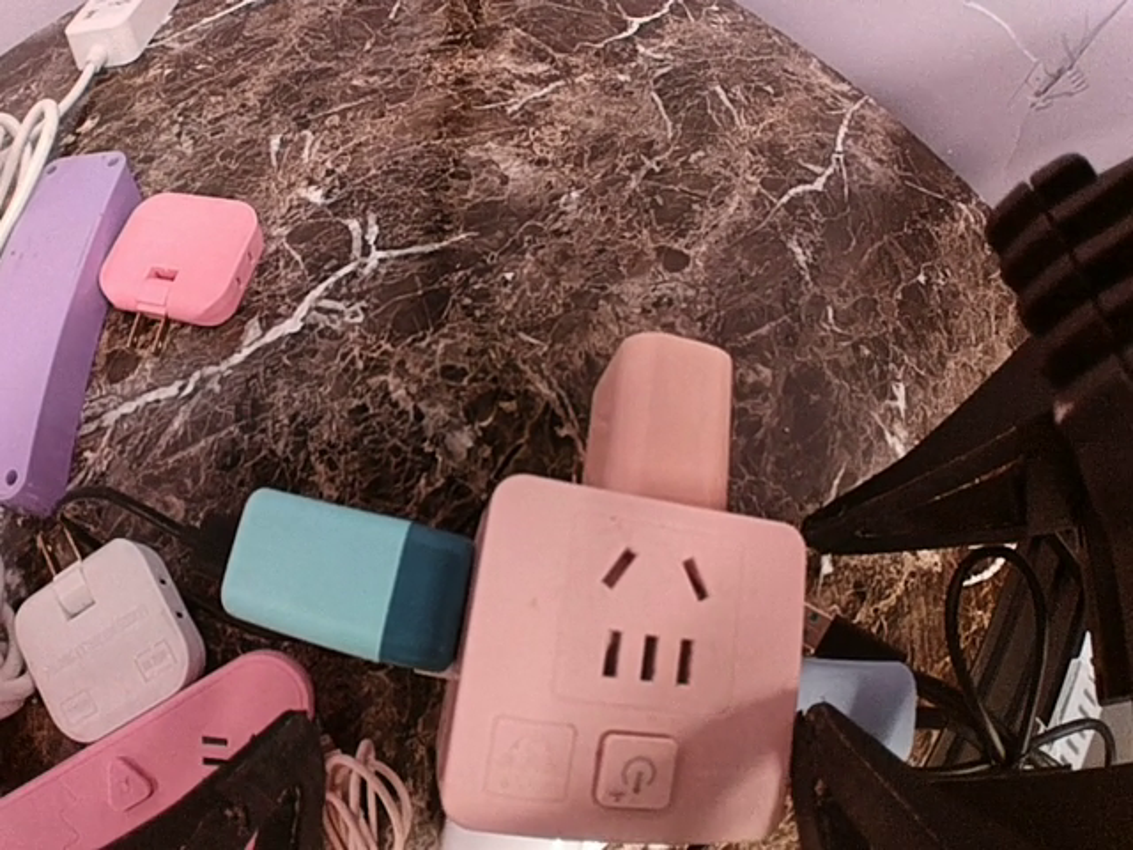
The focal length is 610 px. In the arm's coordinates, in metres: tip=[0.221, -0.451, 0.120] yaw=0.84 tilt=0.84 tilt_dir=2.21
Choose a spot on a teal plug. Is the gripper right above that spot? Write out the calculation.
Teal plug: pixel (339, 576)
Where the gripper would land: (565, 749)
Gap right in the image ≈ -0.040 m
Gap up in the image ≈ 0.030 m
Image right, in the arm's axes = (cos(yaw), sin(yaw)) = (cos(0.84), sin(0.84)) = (0.667, 0.745)
Image up, in the arm's axes = (-sin(yaw), cos(yaw)) = (-0.745, 0.667)
Move = gap right · image right + gap up · image up = -0.040 · (0.667, 0.745) + 0.030 · (-0.745, 0.667) = (-0.049, -0.010) m
Goal = tip + move = (0.221, -0.451) + (-0.049, -0.010) = (0.172, -0.461) m
Length of the move = √((-0.049)² + (-0.010)²) = 0.050 m
Lined up (within 0.02 m)? 0.050 ≥ 0.02, so no
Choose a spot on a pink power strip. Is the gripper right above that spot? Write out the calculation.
Pink power strip: pixel (126, 781)
Where the gripper would land: (565, 749)
Gap right in the image ≈ -0.112 m
Gap up in the image ≈ -0.029 m
Image right, in the arm's axes = (cos(yaw), sin(yaw)) = (cos(0.84), sin(0.84)) = (0.667, 0.745)
Image up, in the arm's axes = (-sin(yaw), cos(yaw)) = (-0.745, 0.667)
Move = gap right · image right + gap up · image up = -0.112 · (0.667, 0.745) + (-0.029) · (-0.745, 0.667) = (-0.053, -0.103) m
Goal = tip + move = (0.221, -0.451) + (-0.053, -0.103) = (0.168, -0.554) m
Length of the move = √((-0.053)² + (-0.103)²) = 0.116 m
Lined up (within 0.02 m)? 0.116 ≥ 0.02, so no
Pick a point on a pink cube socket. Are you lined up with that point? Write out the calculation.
Pink cube socket: pixel (639, 656)
Where the gripper would land: (565, 749)
Gap right in the image ≈ 0.010 m
Gap up in the image ≈ 0.016 m
Image right, in the arm's axes = (cos(yaw), sin(yaw)) = (cos(0.84), sin(0.84)) = (0.667, 0.745)
Image up, in the arm's axes = (-sin(yaw), cos(yaw)) = (-0.745, 0.667)
Move = gap right · image right + gap up · image up = 0.010 · (0.667, 0.745) + 0.016 · (-0.745, 0.667) = (-0.005, 0.018) m
Goal = tip + move = (0.221, -0.451) + (-0.005, 0.018) = (0.216, -0.433) m
Length of the move = √((-0.005)² + 0.018²) = 0.019 m
Lined up (within 0.02 m)? 0.019 < 0.02, so yes
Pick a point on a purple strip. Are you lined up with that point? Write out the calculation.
Purple strip: pixel (53, 328)
Where the gripper would land: (565, 749)
Gap right in the image ≈ -0.177 m
Gap up in the image ≈ 0.118 m
Image right, in the arm's axes = (cos(yaw), sin(yaw)) = (cos(0.84), sin(0.84)) = (0.667, 0.745)
Image up, in the arm's axes = (-sin(yaw), cos(yaw)) = (-0.745, 0.667)
Move = gap right · image right + gap up · image up = -0.177 · (0.667, 0.745) + 0.118 · (-0.745, 0.667) = (-0.206, -0.053) m
Goal = tip + move = (0.221, -0.451) + (-0.206, -0.053) = (0.015, -0.504) m
Length of the move = √((-0.206)² + (-0.053)²) = 0.213 m
Lined up (within 0.02 m)? 0.213 ≥ 0.02, so no
